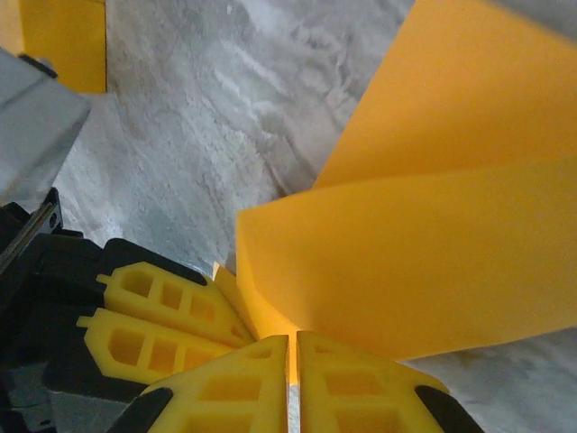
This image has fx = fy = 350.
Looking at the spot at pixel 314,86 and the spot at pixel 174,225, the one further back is the spot at pixel 174,225.
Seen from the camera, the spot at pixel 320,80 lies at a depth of 9 centimetres.
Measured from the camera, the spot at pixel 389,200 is 8 centimetres away.
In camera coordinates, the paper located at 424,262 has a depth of 8 centimetres.
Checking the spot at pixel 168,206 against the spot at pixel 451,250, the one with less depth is the spot at pixel 451,250.
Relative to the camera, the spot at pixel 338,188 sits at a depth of 9 centimetres.
